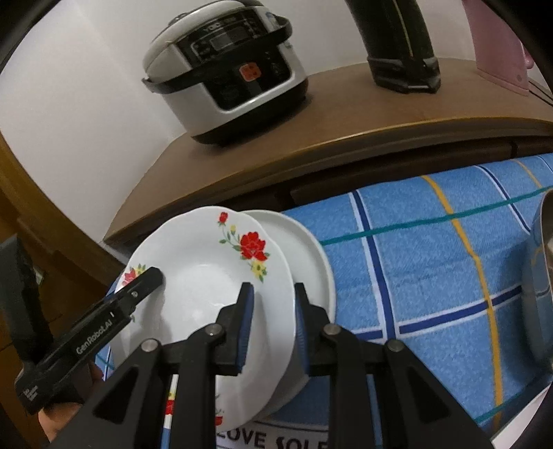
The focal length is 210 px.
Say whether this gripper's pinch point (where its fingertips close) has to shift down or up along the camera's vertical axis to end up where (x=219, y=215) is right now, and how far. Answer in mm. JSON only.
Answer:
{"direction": "up", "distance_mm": 53}

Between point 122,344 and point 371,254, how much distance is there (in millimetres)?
221

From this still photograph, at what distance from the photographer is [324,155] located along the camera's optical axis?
18.7 centimetres

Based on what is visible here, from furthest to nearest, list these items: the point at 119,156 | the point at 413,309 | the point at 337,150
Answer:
the point at 119,156
the point at 337,150
the point at 413,309

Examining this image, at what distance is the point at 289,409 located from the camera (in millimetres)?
103

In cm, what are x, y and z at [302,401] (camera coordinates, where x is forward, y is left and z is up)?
(10.4, -2.1, -10.5)

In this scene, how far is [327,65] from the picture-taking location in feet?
1.256

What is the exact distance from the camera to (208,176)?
0.795 feet

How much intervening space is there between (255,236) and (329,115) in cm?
17.8

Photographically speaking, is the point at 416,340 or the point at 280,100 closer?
the point at 416,340

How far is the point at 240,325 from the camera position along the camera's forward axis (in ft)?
0.269

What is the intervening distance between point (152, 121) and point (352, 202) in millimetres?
625

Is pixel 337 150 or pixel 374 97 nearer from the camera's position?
pixel 337 150

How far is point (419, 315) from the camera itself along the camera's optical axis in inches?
4.01

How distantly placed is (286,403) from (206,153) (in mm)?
331

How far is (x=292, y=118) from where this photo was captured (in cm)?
24.7

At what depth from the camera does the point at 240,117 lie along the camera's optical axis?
22.6 cm

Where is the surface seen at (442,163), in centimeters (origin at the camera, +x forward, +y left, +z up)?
(16.3, -18.9, 8.0)

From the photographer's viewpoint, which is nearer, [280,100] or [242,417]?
[242,417]

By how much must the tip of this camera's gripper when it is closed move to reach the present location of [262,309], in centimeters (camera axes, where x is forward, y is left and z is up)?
(-0.5, 0.6, -0.8)

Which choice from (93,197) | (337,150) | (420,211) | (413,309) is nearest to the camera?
(413,309)

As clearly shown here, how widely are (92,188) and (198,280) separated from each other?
1.235 feet

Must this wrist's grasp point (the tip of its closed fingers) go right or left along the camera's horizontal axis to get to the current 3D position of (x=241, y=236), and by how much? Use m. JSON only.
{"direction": "left", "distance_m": 0.022}

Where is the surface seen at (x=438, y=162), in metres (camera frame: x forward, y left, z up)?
(0.165, -0.184, 0.080)

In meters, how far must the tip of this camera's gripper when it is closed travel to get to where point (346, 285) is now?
0.054

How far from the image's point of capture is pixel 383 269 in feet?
0.434

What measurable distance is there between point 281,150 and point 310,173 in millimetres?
39
